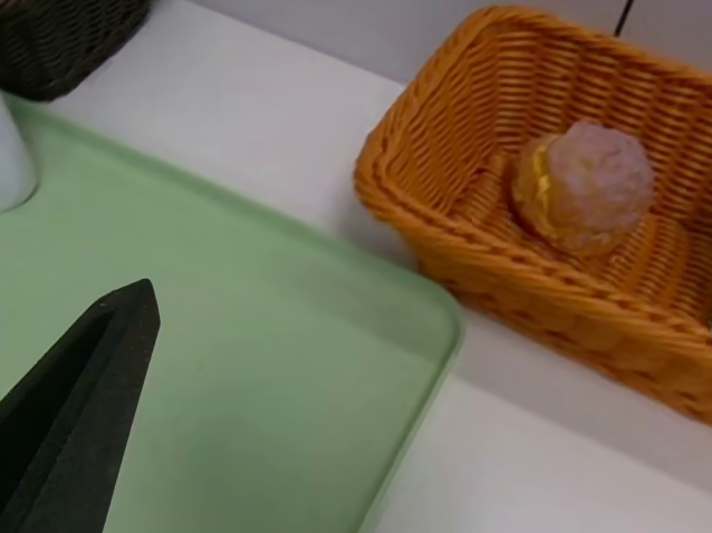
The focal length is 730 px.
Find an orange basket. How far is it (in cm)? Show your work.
Pixel: (526, 74)
Opposite edges: (536, 340), (644, 52)
Span in pixels = sqrt((644 - 536)^2 + (340 - 52)^2) = 308 px
Actual span ≈ 17.9 cm
Distance = focal length * actual span / span in pixels = 730 * 17.9 / 308 = 42.4 cm
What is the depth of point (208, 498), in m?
0.333
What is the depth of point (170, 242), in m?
0.414
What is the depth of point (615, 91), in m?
0.428
